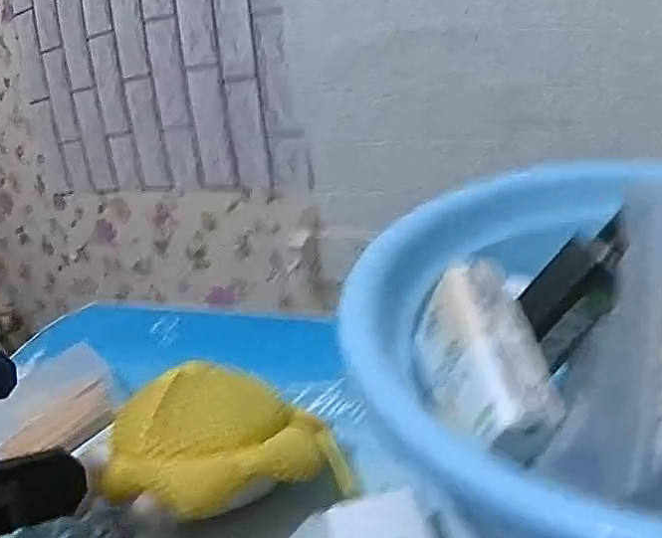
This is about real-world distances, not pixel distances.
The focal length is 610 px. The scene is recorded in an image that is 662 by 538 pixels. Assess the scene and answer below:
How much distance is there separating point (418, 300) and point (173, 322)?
9.63 inches

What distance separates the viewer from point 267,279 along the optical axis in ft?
3.58

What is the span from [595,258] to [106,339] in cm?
36.2

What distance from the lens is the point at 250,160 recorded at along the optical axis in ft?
3.22

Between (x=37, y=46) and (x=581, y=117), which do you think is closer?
(x=581, y=117)

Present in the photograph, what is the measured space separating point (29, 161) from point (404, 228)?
4.059 ft

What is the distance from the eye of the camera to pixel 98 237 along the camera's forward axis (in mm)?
1250

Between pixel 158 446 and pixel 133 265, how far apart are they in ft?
3.52

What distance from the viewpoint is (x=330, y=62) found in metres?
0.84

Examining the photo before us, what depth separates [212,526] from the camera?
25.6 cm

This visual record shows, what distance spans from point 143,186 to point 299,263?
360 millimetres

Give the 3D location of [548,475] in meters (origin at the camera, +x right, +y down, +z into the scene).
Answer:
(0.059, 0.057, 0.154)

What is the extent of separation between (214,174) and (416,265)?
0.82 meters

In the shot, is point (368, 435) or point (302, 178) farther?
point (302, 178)

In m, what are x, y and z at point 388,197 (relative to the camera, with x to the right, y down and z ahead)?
(0.082, -0.106, 0.900)

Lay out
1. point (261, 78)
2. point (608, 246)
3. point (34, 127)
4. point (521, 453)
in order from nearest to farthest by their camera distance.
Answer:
point (521, 453), point (608, 246), point (261, 78), point (34, 127)

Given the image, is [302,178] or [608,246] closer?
[608,246]

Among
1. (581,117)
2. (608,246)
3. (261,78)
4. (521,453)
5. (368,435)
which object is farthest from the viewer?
(261,78)

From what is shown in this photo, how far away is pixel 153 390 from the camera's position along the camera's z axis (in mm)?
249

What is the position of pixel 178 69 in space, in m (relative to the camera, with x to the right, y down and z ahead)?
(-0.264, -0.331, 0.956)

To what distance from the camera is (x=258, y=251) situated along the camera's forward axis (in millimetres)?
1069

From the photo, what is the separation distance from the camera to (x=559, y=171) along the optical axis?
0.30 m

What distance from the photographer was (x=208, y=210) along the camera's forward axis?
42.33 inches
